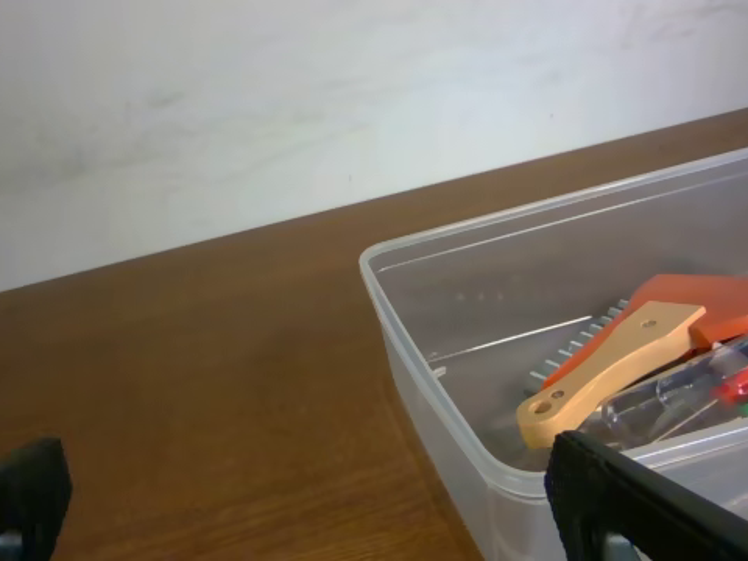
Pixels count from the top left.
- Left or right of the gripper: the tan handle near x=647, y=342?
= right
- How far does the tan handle near x=647, y=342 lie from the point of view of this shot? (Unit: cm)
= 28.5
